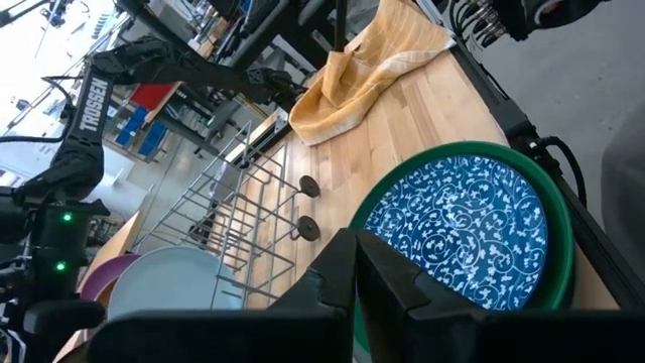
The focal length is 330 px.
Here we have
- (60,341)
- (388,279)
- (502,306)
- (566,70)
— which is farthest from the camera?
(566,70)

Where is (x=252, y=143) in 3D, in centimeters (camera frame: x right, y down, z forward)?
(-21.8, -12.3, 97.8)

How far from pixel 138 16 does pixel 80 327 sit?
112.6 centimetres

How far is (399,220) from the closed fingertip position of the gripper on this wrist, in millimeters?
312

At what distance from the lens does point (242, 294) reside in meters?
0.556

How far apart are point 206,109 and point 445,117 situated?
3710 mm

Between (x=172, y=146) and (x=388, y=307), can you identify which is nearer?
(x=388, y=307)

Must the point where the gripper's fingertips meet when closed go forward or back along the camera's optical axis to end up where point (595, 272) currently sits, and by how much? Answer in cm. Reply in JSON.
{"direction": "forward", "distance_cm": 14.9}

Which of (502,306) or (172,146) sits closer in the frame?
(502,306)

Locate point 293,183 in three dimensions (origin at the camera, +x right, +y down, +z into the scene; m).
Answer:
(-0.067, -0.004, 0.696)

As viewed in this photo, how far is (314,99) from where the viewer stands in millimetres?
728

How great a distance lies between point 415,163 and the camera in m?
0.419

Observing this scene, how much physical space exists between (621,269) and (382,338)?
0.277m

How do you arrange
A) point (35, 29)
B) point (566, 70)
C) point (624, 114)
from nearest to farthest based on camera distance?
point (624, 114) → point (566, 70) → point (35, 29)

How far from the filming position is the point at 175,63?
1.918 ft

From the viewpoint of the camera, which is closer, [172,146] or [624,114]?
[624,114]

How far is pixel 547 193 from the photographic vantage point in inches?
11.27

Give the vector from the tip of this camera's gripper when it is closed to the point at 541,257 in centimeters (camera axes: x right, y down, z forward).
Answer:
(16.6, 4.0, 15.5)

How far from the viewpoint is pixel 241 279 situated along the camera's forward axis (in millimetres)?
646

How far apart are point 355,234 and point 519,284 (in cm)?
24.0

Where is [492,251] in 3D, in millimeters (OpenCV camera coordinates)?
(159, 64, 310)

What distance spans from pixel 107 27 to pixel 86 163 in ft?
17.817

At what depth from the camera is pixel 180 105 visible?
3.710 meters

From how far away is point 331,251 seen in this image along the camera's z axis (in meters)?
0.085

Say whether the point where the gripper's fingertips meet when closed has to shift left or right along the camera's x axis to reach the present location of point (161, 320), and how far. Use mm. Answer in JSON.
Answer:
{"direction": "left", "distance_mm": 27}

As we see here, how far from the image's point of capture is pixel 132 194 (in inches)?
209.78

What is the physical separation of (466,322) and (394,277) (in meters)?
0.030
